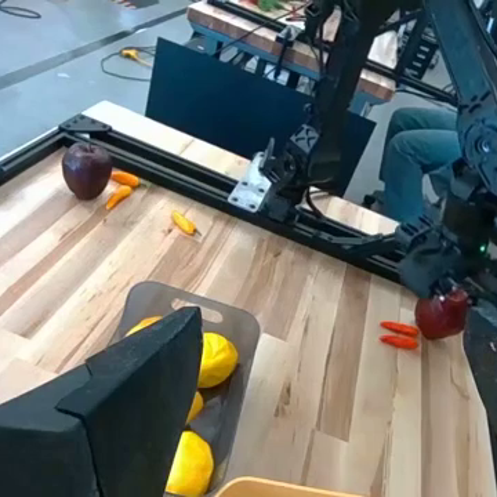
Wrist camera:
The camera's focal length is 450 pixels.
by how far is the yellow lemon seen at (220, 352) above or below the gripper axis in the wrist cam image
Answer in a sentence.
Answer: It's 8.0 inches down.
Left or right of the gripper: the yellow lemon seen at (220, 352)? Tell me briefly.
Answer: Easy: left.
